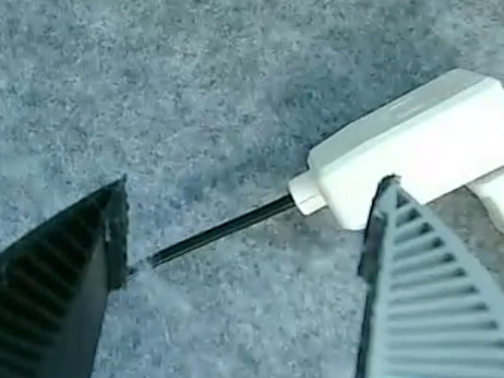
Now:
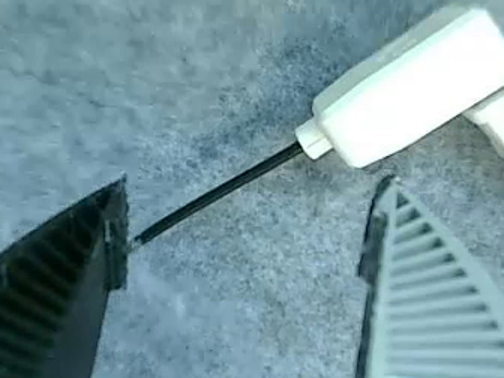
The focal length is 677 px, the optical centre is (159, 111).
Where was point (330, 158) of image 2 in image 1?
[323, 215]
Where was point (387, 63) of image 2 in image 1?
[394, 123]
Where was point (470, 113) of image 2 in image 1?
[474, 185]
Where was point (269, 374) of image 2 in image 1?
out of view
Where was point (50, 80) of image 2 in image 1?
[34, 102]
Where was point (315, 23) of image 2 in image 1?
[318, 72]
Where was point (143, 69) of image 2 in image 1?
[134, 101]
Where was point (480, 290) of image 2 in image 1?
on the gripper
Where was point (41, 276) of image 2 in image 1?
on the gripper
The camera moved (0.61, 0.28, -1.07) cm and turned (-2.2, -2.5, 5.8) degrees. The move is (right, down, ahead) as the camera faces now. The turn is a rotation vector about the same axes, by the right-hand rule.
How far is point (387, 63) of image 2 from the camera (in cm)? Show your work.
Same point in image 1: (394, 123)
Lens distortion: small
Corrected for the turn = (394, 123) rotated by (2.2, 2.5, -5.8) degrees = (426, 71)
Parallax in x = 426 - 387 = 39 px
Pixels from centre = 426 - 159 = 267 px
Depth = (focal length * move right - pixels from centre * move ahead) / parallax = (677 * 0.61 - 267 * (-1.07)) / 39 = (412.97 - (-285.69)) / 39 = 698.66 / 39 = 17.9 cm
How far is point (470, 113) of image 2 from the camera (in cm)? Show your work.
Same point in image 1: (474, 185)
Lens distortion: small
Corrected for the turn = (474, 185) rotated by (2.2, 2.5, -5.8) degrees = (515, 126)
Parallax in x = 515 - 470 = 45 px
Pixels from centre = 515 - 159 = 356 px
Depth = (focal length * move right - pixels from centre * move ahead) / parallax = (677 * 0.61 - 356 * (-1.07)) / 45 = (412.97 - (-380.92)) / 45 = 793.89 / 45 = 17.6 cm
